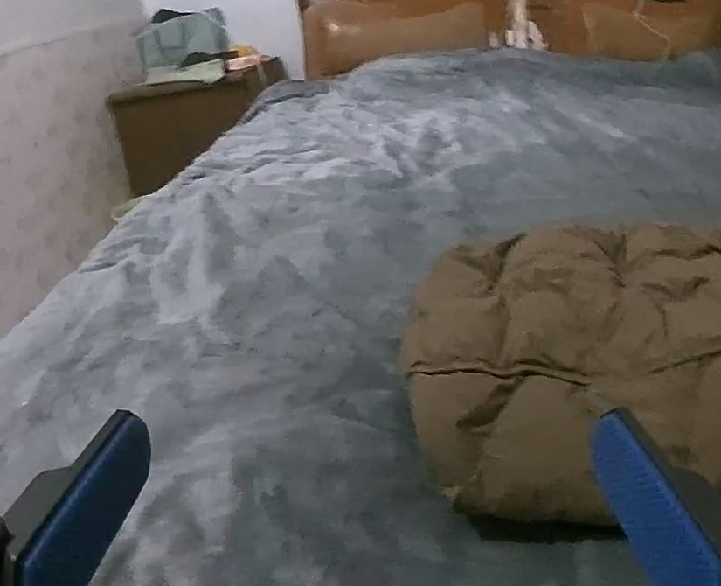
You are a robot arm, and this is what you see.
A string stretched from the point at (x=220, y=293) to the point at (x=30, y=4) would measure 149.8 centimeters.
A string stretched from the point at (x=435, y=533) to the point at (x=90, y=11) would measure 209.8 centimeters.
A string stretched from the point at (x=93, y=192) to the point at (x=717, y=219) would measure 190.2 centimeters.
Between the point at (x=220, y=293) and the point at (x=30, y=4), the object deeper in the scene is the point at (x=30, y=4).
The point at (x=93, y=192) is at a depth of 180.6 centimeters.
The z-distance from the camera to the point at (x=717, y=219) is 65.0 centimeters.
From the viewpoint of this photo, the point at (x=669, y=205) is 70.7 centimeters away.
